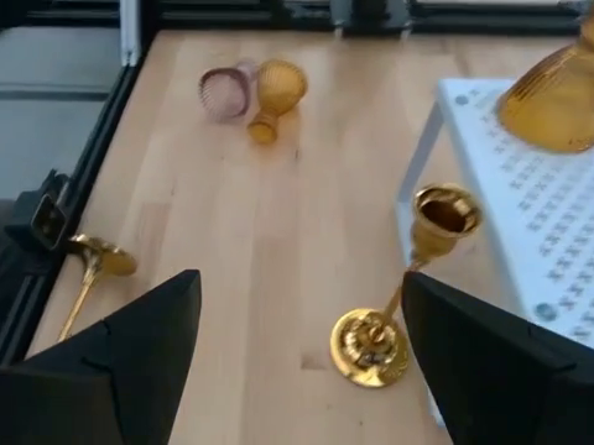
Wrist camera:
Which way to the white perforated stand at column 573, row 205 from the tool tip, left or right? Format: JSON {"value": "right"}
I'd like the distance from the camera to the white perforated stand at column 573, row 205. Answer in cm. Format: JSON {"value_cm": 24.0}
